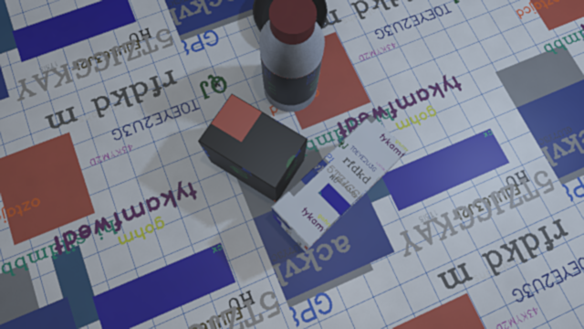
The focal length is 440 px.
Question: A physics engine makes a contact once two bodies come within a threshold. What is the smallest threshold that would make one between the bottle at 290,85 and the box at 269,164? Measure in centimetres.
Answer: Approximately 2.7 cm.

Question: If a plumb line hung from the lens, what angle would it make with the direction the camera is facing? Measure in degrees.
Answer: Approximately 15 deg.

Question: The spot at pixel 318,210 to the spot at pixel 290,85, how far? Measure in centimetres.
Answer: Approximately 9.6 cm.

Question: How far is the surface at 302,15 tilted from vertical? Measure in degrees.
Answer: Approximately 90 deg.

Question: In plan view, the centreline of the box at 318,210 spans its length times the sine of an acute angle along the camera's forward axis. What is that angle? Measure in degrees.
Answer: Approximately 44 deg.

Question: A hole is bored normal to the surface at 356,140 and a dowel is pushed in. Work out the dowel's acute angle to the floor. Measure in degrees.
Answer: Approximately 90 deg.

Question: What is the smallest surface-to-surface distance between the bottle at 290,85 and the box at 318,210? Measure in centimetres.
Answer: Approximately 5.0 cm.

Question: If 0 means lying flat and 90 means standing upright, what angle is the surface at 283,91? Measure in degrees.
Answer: Approximately 90 deg.

